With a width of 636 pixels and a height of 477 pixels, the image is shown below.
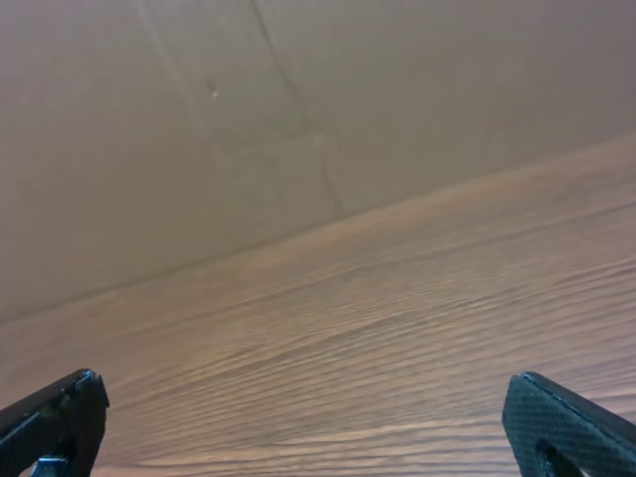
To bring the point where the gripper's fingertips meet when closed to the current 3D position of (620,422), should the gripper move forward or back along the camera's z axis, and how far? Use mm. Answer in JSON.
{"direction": "back", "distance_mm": 24}

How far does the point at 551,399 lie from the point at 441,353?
278mm

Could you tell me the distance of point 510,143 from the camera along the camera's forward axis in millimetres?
561

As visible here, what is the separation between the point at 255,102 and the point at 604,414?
1.842ft

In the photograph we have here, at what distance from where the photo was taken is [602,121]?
0.533m

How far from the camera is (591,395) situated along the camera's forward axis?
26.8 cm

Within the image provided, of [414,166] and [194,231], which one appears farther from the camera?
[194,231]

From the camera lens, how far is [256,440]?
338 mm

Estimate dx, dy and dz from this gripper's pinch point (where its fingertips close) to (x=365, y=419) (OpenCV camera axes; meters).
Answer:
(0.038, 0.098, 0.222)

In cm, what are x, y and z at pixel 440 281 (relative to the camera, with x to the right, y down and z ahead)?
(11.9, 4.2, 42.3)

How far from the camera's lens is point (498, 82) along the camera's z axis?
20.76 inches

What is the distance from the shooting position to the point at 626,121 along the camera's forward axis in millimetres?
529

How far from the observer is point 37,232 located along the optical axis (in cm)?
73.5

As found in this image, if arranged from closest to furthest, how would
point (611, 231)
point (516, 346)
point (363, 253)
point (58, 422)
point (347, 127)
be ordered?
1. point (58, 422)
2. point (516, 346)
3. point (611, 231)
4. point (363, 253)
5. point (347, 127)

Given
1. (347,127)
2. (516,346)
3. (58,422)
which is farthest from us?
(347,127)

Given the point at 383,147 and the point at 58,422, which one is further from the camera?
the point at 383,147

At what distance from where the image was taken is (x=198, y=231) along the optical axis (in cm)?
69.0

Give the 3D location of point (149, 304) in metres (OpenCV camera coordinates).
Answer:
(-0.261, 0.101, 0.655)

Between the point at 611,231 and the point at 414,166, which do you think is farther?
the point at 414,166

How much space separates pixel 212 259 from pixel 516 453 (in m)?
0.652

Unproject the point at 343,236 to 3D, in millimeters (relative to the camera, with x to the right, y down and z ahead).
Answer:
(35, -3, 593)

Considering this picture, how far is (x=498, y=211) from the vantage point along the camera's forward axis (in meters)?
0.493

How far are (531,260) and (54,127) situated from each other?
2.168 feet

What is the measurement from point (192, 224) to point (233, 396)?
1.175ft

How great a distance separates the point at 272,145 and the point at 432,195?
0.232 meters

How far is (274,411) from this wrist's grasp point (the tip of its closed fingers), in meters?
0.288

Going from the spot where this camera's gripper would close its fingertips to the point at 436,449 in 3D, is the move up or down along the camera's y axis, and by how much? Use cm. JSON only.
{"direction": "down", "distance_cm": 10.0}
